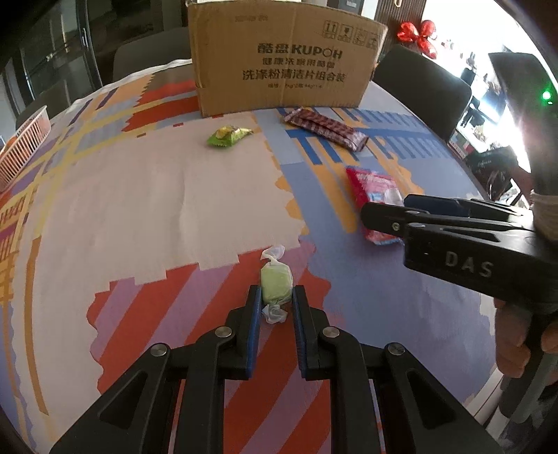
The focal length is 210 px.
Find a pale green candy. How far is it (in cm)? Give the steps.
Location: (276, 276)
Edges: (260, 283), (292, 280)
Size in the image = sqrt((292 - 260)^2 + (283 - 280)^2) = 32 px
Physical size: about 1.9 cm
Depth = focal length * physical size / size in the image = 210 * 1.9 / 32 = 12.5 cm
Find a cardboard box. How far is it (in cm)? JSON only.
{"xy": [260, 54], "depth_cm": 16.6}
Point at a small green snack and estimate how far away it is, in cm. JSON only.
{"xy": [225, 136], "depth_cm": 18.5}
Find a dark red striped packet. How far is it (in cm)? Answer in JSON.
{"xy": [336, 131], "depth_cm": 21.2}
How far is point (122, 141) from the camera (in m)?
0.202
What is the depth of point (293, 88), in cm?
21.9
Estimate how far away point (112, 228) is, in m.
0.144
